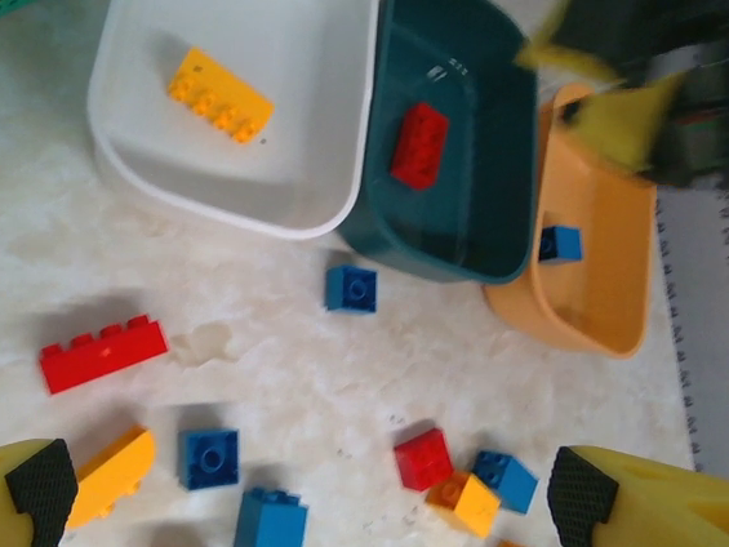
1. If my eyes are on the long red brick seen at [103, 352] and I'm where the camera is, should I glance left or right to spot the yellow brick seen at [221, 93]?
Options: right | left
right
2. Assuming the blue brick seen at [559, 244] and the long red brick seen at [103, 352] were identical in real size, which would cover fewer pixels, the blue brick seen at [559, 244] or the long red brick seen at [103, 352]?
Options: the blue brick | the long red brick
the blue brick
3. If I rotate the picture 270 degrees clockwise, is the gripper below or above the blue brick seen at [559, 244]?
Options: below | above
below
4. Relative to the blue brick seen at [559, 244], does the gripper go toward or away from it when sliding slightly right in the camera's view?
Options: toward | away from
toward
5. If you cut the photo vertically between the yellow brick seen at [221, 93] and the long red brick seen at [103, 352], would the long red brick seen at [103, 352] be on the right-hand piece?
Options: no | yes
no
